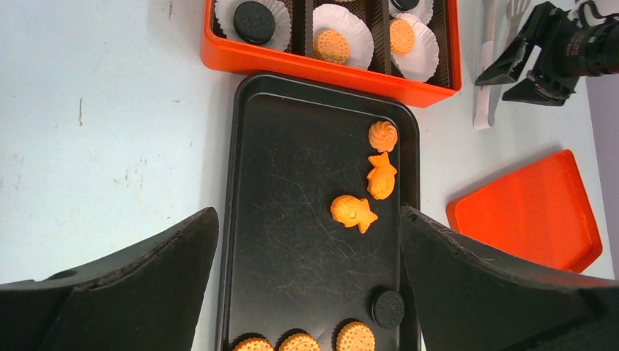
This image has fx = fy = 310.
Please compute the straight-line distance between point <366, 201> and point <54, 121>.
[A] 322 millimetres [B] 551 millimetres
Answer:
[A]
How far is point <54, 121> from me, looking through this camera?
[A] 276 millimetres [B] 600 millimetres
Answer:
[A]
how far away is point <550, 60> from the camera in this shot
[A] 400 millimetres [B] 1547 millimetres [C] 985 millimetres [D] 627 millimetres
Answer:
[A]
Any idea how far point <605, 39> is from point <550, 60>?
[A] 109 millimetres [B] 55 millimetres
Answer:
[B]
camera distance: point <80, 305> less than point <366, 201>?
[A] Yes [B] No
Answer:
[A]
